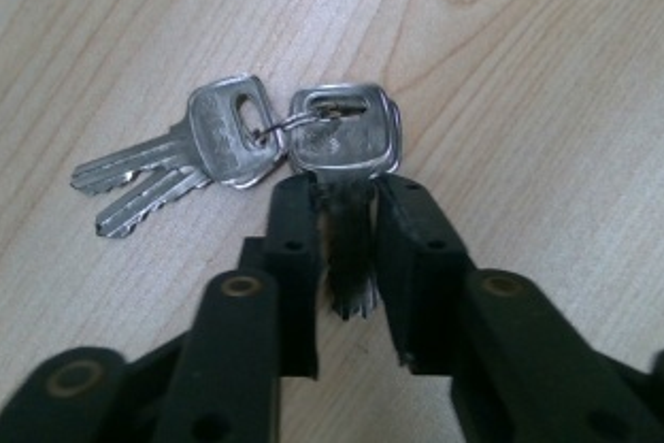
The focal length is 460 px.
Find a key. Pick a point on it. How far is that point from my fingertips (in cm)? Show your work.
Where the fingertips would meet: pixel (337, 218), depth ≈ 11.4 cm
Key: pixel (211, 150), depth ≈ 11.0 cm
Ahead = object depth - fingertip depth = 11.0 - 11.4 = -0.4 cm
Right of the fingertips ≈ -3.0 cm
Down from the fingertips ≈ -1.6 cm
Total distance = √(ahead² + right² + down²) = √((-0.4)² + (-3.0)² + (-1.6)²) = 3.4 cm
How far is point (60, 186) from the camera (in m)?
0.11
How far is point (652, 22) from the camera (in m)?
0.11
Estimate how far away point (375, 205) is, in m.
0.09
